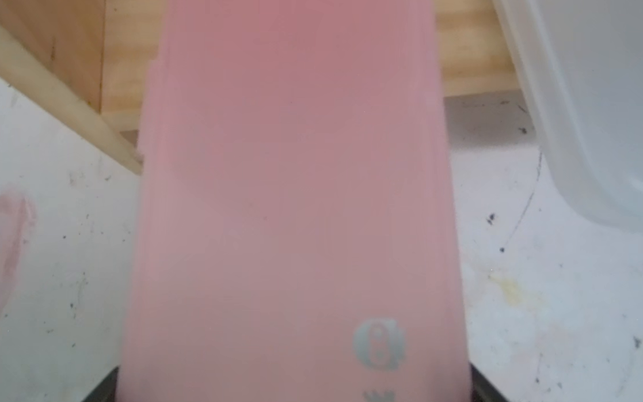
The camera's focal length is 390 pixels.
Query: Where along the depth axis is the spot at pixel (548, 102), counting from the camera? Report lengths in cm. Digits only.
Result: 12.0
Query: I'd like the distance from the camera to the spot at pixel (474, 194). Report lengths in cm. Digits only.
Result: 19.1
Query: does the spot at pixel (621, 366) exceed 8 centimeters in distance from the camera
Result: Yes.
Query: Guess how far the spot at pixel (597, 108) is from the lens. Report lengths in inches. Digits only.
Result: 4.5
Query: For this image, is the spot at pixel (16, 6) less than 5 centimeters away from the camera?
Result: No.
